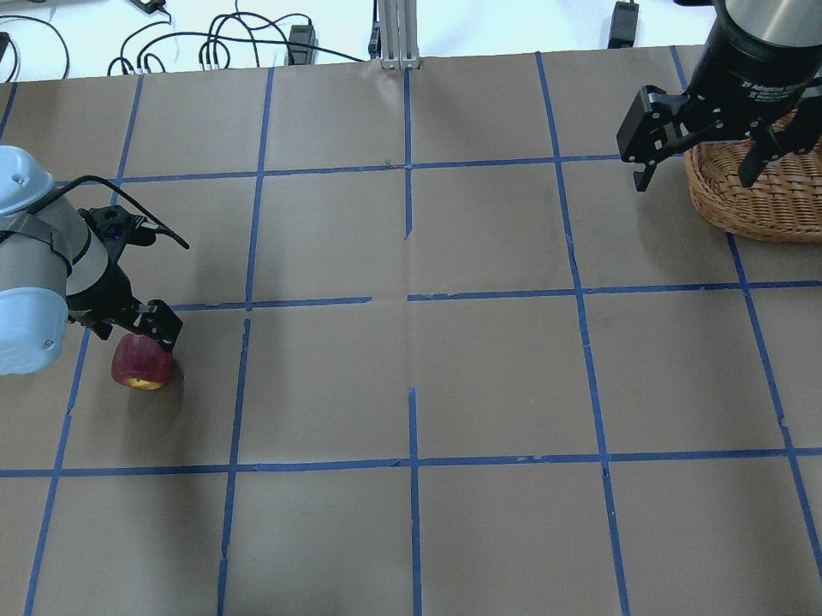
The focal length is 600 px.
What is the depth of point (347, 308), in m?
0.877
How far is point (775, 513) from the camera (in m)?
0.740
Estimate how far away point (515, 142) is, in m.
0.988
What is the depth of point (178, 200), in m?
0.984
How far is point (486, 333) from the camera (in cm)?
85.8
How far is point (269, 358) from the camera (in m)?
0.860
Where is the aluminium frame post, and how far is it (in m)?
(398, 20), 0.974 m
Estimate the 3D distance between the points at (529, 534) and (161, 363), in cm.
53.1
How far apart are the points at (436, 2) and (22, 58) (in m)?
0.868
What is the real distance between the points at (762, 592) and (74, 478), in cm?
87.3
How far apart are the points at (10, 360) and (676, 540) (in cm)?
74.4
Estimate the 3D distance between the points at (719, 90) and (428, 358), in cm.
51.1
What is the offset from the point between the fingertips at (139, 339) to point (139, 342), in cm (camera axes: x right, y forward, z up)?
-0.1, 0.5, -0.5
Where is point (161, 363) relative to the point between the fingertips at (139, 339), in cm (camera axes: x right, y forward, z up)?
2.4, 1.5, -3.3
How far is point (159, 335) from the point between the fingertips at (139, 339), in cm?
7.3
